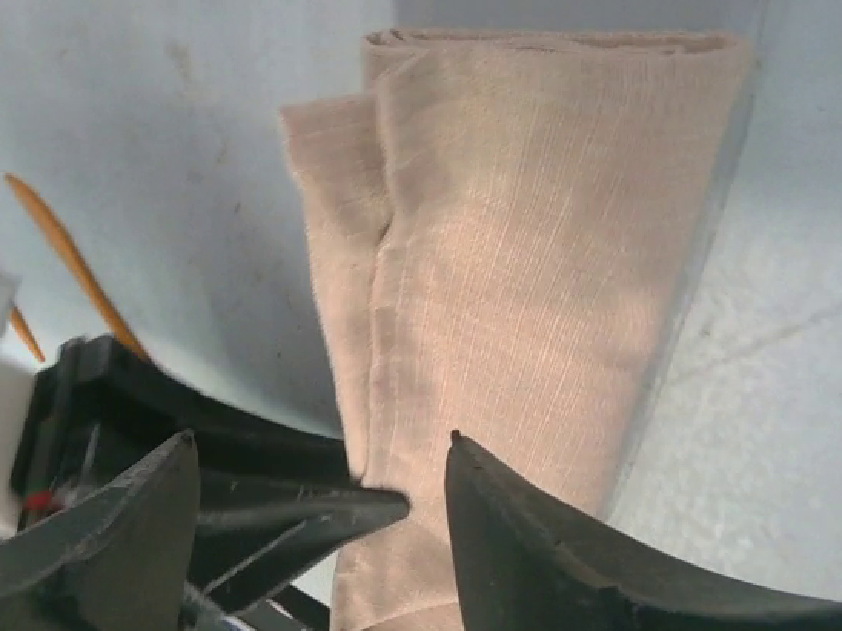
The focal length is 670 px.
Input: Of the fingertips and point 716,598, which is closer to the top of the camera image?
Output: The fingertips
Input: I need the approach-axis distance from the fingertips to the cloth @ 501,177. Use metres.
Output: 0.056 m
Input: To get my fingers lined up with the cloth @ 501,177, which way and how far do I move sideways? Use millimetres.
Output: Right by 44 mm
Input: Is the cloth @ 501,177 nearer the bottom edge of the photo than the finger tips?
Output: No
